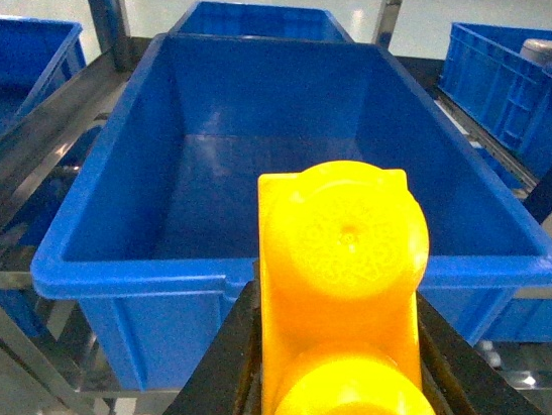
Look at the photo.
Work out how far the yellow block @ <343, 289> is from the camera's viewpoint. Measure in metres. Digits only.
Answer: 0.065
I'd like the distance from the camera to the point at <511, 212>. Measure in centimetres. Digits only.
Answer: 31.5
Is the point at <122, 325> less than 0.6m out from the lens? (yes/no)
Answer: Yes.
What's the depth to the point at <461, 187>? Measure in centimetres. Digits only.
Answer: 38.1
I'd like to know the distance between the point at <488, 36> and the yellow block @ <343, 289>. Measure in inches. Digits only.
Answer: 46.6
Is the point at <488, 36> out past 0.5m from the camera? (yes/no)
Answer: Yes.
